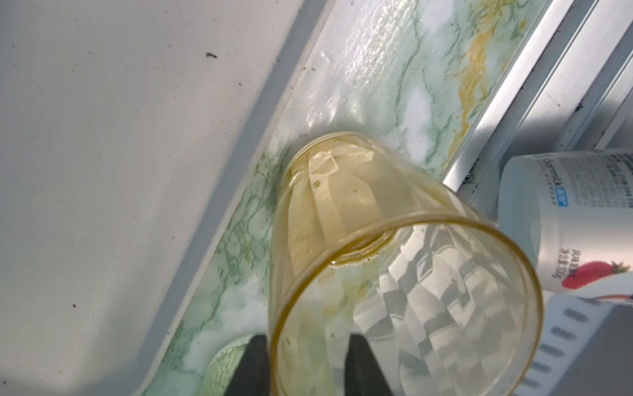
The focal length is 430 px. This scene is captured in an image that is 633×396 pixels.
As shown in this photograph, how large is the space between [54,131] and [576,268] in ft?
0.623

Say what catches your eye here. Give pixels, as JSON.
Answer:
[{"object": "glass", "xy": [394, 286]}]

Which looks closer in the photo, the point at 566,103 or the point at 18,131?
the point at 18,131

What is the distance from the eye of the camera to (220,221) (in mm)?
165

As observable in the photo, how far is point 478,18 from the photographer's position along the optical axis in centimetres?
16.1

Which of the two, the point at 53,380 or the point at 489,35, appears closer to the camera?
the point at 489,35

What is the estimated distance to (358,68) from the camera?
0.162 m

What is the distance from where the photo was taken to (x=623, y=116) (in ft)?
0.631

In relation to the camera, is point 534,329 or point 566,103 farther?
point 566,103

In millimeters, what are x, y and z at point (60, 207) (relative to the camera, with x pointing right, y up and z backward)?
(-97, -2, -162)

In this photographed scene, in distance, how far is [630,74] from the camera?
0.606 ft

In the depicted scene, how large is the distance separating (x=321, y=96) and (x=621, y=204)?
4.32 inches

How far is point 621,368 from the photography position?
0.877ft

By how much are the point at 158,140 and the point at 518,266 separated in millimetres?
124

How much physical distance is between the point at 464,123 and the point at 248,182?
94 mm

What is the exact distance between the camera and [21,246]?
0.167 meters

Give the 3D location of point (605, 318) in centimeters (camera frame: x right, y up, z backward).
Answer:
(15.5, -5.8, -24.9)

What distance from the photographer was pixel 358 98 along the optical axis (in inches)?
6.58
